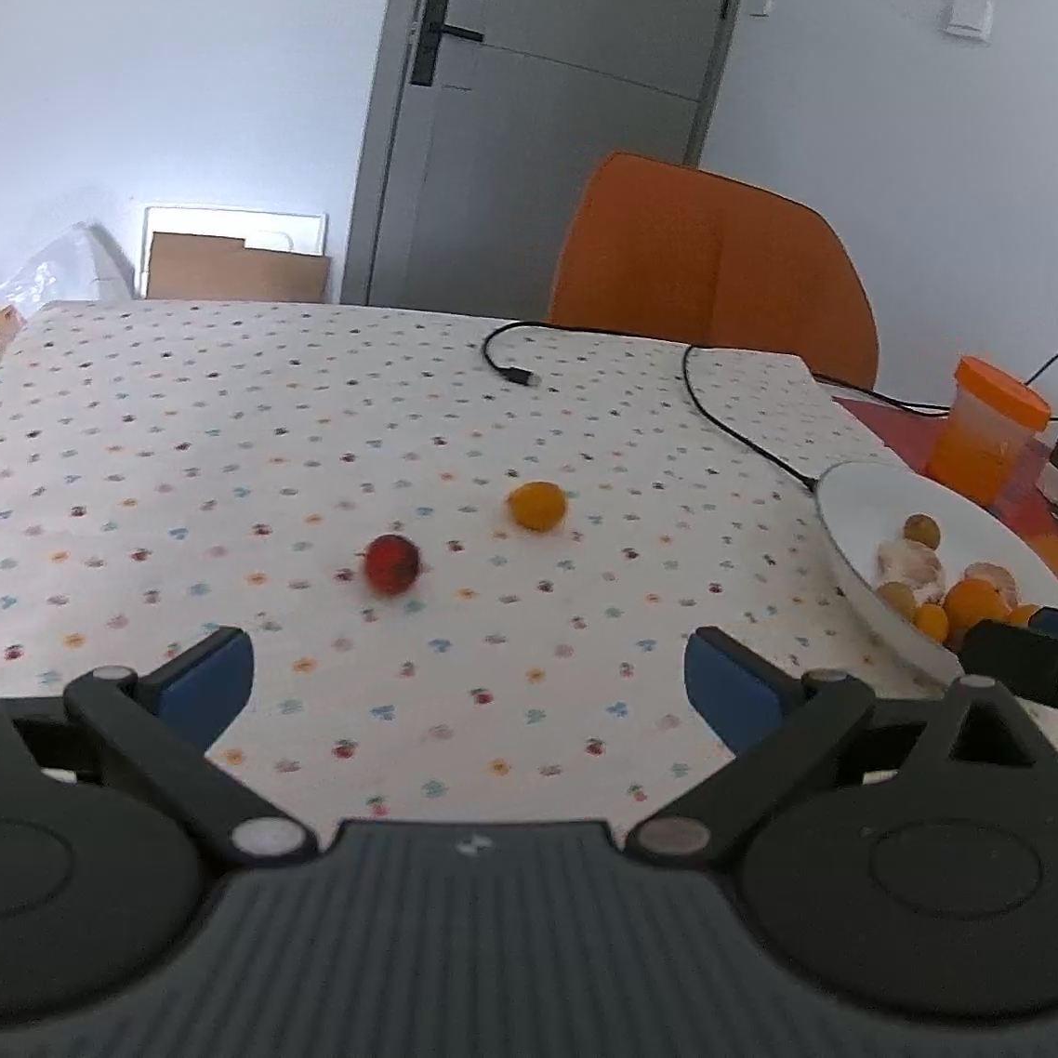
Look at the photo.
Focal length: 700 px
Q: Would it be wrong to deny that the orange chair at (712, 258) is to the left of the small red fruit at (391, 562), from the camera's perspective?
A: No
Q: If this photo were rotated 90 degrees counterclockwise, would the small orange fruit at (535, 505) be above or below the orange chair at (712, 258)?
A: Below
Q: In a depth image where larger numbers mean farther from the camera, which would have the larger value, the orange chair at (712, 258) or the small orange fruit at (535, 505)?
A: The orange chair
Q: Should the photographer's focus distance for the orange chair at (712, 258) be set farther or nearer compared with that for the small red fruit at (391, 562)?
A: Farther
